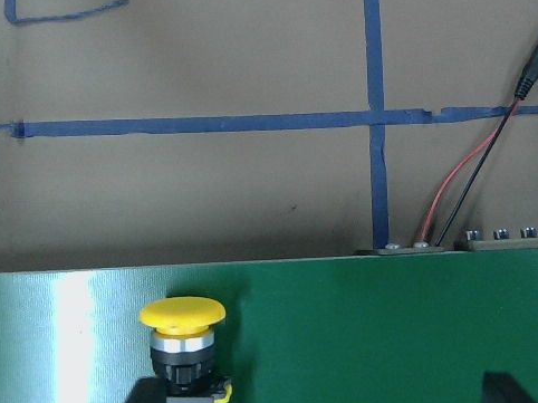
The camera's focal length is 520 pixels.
Q1. What forward distance along the gripper's pointing direction separates the fingertips from the yellow-capped button in millimeters?
A1. about 80 mm

Q2. How far is the yellow-capped button displaced sideways from the gripper fingers in millimeters?
A2. left: 59 mm

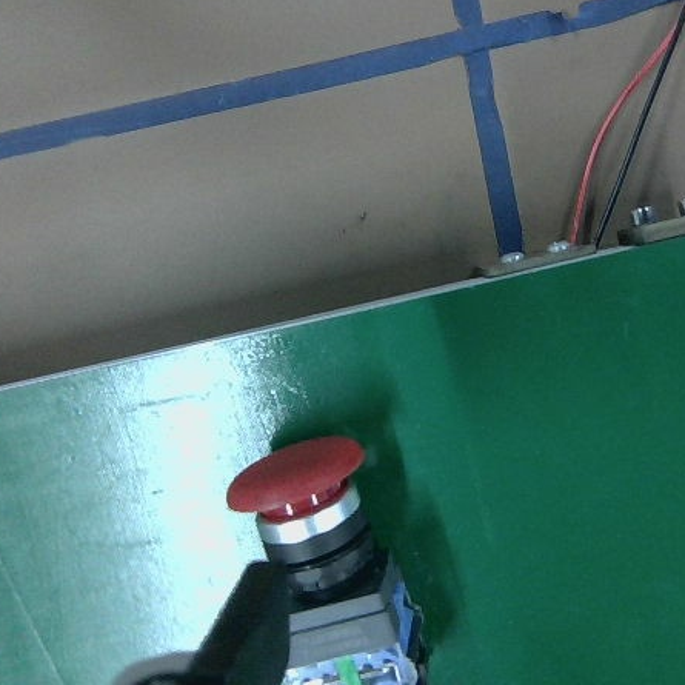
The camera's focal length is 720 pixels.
Q3. What forward distance along the gripper's pointing direction separates the fingertips from the red cap in millimeters?
A3. about 42 mm

Q4. How far is the red cap displaced sideways from the gripper fingers in millimeters?
A4. left: 53 mm

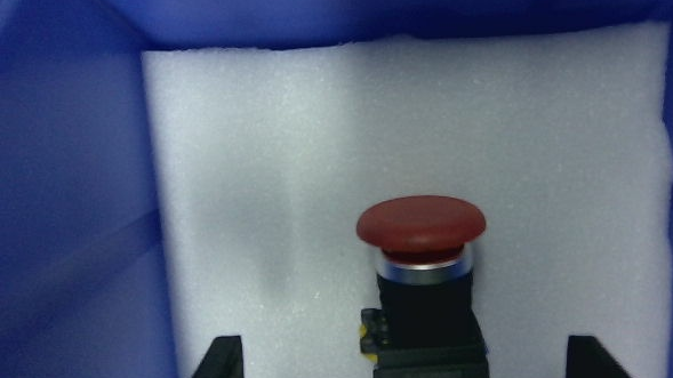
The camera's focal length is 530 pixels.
Q5. How far is the red cap displaced sideways from the gripper fingers in millimeters?
A5. right: 1 mm

